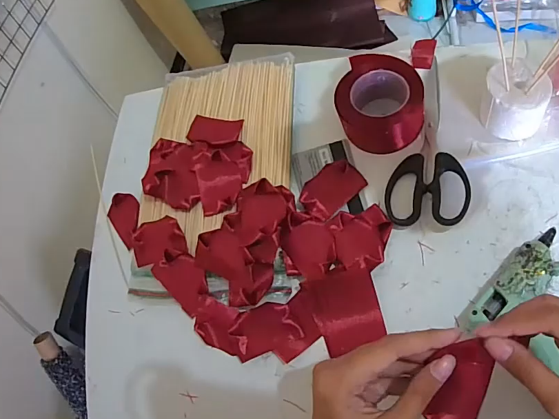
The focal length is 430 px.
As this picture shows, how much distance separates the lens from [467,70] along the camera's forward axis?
37.5cm

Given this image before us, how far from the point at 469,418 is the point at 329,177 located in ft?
0.75

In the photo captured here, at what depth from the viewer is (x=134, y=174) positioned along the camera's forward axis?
1.433 feet

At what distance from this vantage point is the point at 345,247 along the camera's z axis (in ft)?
1.10

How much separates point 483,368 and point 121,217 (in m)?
0.36

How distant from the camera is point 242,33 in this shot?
1376 mm

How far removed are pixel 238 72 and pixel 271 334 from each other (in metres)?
0.26

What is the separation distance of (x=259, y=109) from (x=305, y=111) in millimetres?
46

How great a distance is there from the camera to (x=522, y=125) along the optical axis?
0.30 metres

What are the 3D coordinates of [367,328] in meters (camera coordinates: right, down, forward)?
(0.064, 0.092, 0.315)

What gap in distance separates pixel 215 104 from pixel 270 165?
0.10 m

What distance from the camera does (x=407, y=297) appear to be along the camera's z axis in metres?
0.32

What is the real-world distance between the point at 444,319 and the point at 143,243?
266mm

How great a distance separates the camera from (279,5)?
1331 mm

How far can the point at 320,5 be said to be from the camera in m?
1.30

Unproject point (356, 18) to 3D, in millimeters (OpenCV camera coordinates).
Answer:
(227, -616, 1261)

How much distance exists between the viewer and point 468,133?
351mm

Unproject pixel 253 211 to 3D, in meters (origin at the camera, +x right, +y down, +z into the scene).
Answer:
(-0.022, 0.002, 0.349)
